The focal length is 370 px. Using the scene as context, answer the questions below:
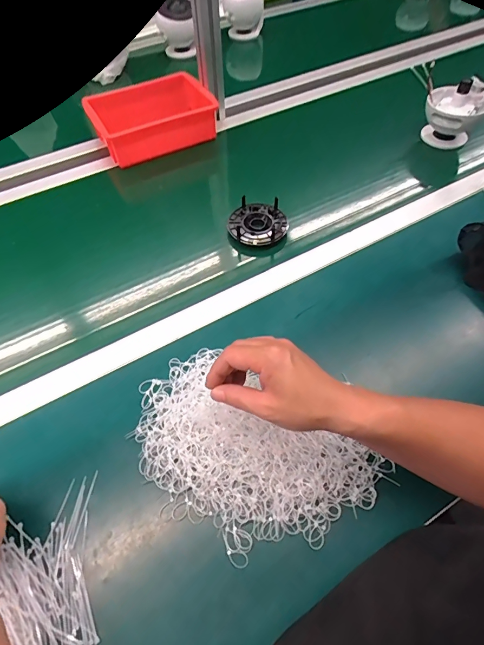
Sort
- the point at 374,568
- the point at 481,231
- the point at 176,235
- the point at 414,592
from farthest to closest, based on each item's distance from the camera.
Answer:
the point at 176,235 → the point at 481,231 → the point at 374,568 → the point at 414,592

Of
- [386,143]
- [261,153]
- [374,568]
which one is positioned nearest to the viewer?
[374,568]

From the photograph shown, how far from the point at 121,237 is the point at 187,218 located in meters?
0.18

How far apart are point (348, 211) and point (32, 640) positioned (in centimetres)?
71.6

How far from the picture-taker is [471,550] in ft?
0.90

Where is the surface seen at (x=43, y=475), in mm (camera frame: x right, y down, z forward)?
(-228, 176, 424)

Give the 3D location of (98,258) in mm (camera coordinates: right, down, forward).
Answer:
(-399, -179, 1027)

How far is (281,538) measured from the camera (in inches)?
15.24

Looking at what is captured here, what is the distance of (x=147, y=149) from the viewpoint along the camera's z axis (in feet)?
2.41

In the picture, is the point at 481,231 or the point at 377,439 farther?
the point at 481,231

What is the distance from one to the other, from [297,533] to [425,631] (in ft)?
0.56

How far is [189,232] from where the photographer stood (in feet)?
3.40

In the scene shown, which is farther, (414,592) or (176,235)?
(176,235)

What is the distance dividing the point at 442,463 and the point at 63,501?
39.6 centimetres

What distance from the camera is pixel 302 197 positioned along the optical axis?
46.66 inches

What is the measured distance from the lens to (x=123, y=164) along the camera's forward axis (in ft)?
2.41

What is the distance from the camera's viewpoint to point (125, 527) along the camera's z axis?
398 mm

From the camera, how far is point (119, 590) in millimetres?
368

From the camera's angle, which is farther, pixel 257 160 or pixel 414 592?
pixel 257 160

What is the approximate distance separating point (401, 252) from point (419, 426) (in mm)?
391

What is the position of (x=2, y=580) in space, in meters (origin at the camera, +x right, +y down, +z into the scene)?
(-0.238, 0.257, 0.367)

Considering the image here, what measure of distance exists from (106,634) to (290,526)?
0.20 metres

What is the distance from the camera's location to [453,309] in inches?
22.04
